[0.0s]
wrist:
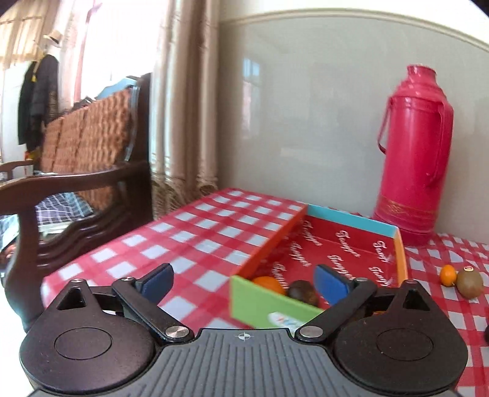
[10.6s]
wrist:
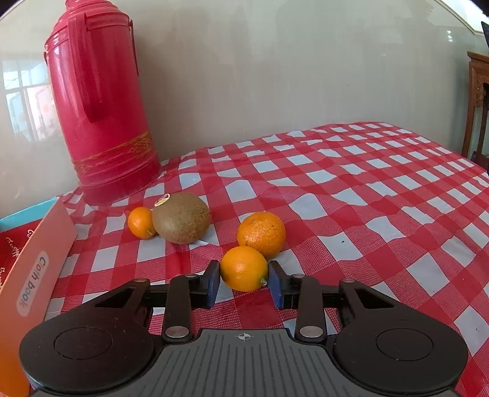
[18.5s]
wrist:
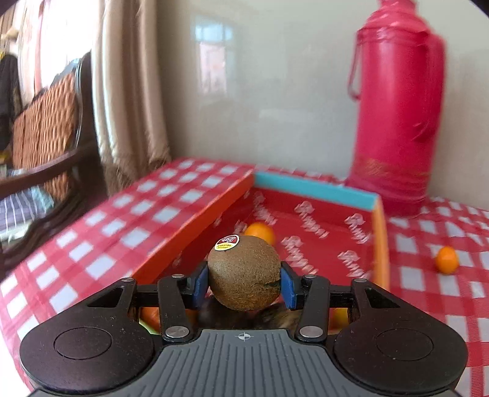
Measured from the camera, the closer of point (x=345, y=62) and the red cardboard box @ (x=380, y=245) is the red cardboard box @ (x=380, y=245).
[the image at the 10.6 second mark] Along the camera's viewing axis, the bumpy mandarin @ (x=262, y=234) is 0.169 metres out.
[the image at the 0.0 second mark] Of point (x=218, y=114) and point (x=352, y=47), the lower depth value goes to point (x=352, y=47).
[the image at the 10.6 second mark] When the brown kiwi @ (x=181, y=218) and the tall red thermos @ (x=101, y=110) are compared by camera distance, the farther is the tall red thermos.
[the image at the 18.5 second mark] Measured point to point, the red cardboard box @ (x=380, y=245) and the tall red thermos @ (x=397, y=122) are 0.187 metres apart.
